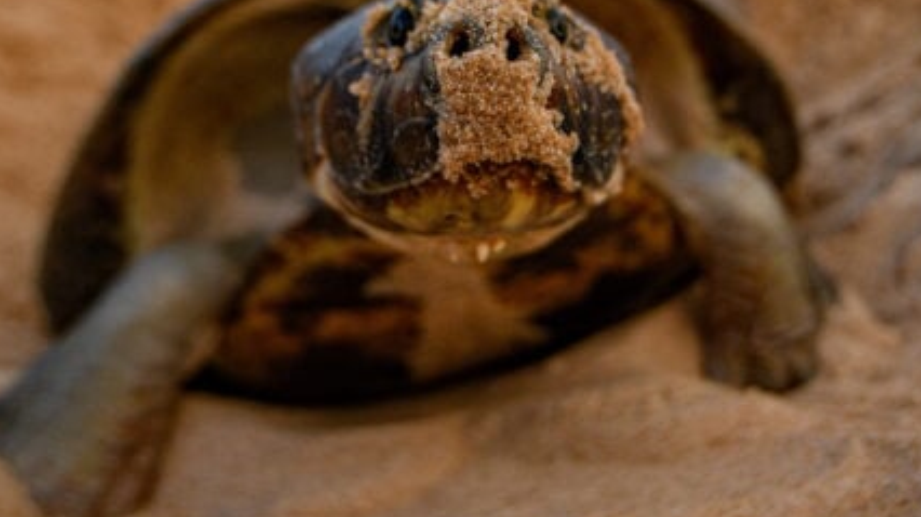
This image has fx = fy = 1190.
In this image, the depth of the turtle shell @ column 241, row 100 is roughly 77 centimetres.
